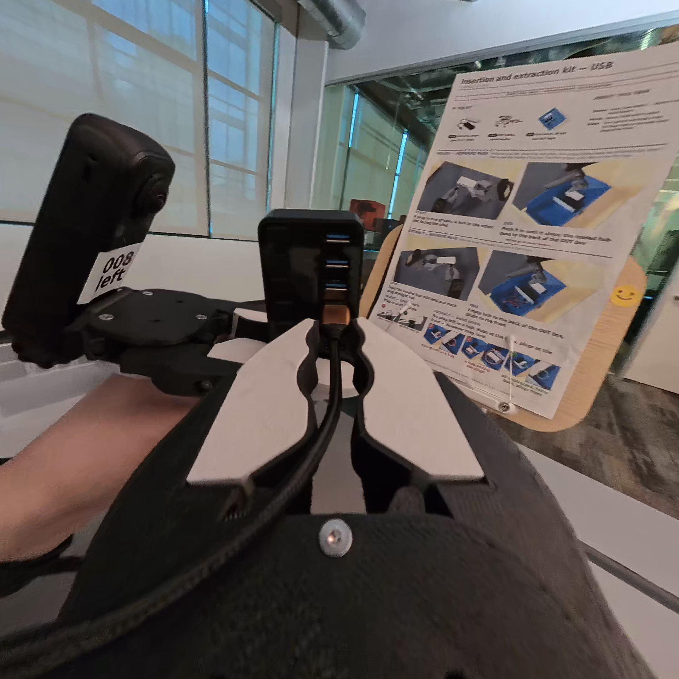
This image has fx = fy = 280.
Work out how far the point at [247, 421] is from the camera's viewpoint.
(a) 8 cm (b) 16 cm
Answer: (a)
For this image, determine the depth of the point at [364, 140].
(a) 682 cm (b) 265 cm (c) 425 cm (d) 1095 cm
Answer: (c)
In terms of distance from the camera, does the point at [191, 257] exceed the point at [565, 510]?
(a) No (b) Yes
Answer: (b)
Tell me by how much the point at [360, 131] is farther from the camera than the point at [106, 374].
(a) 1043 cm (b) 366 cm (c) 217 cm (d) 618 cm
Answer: (b)
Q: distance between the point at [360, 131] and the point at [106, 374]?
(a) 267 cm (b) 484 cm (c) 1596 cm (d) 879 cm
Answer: (b)
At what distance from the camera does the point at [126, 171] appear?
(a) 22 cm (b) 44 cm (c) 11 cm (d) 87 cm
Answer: (c)
